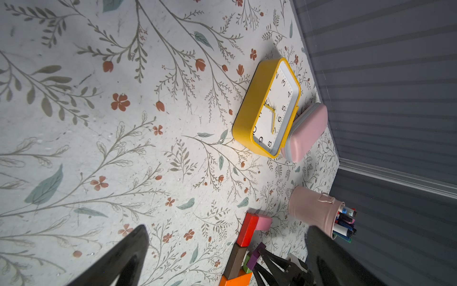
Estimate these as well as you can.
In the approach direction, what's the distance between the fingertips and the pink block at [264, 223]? About 17.9 centimetres
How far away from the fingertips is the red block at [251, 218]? About 25.0 centimetres
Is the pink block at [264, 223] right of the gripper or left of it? Right
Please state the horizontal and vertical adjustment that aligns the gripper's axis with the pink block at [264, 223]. 8.0 centimetres to the right and 22.2 centimetres down
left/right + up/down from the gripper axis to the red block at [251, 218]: 4.7 centimetres to the right and 18.6 centimetres down
